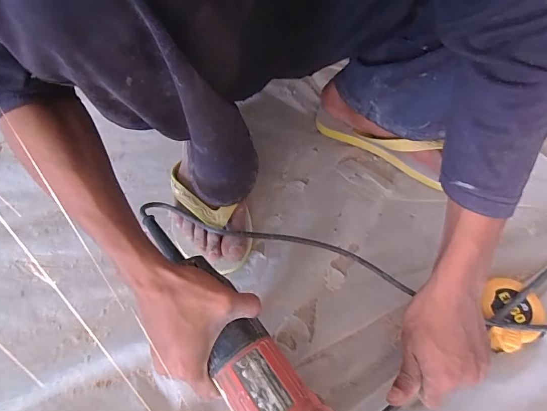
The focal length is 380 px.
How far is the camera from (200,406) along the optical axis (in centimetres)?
39.0

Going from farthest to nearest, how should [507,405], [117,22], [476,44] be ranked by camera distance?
1. [507,405]
2. [476,44]
3. [117,22]

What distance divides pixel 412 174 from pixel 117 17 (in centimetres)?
43.5

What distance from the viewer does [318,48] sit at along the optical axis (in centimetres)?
43.9

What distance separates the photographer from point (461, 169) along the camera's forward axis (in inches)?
12.46

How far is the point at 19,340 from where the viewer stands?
40.6 centimetres

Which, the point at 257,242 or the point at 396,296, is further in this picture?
the point at 257,242

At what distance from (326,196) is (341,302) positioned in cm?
13.5

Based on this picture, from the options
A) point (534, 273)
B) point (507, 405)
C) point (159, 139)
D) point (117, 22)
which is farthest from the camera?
point (159, 139)

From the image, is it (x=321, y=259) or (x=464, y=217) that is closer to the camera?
(x=464, y=217)

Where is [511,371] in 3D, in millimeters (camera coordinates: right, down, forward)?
(244, 169, 416)

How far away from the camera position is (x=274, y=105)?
22.83 inches

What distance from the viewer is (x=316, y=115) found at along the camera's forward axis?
0.566m

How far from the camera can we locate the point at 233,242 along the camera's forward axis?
0.444m

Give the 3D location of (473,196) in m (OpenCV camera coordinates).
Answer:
(0.160, -0.008, 0.313)

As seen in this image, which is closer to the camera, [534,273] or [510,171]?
[510,171]

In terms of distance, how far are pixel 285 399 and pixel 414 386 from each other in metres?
0.137

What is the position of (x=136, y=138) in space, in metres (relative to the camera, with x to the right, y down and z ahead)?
(-0.208, -0.101, 0.554)

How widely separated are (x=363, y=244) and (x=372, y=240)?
14 mm

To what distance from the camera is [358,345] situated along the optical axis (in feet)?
1.395

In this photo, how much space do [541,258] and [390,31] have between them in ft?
1.064

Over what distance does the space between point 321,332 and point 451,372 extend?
0.127 metres

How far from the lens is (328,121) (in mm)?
557
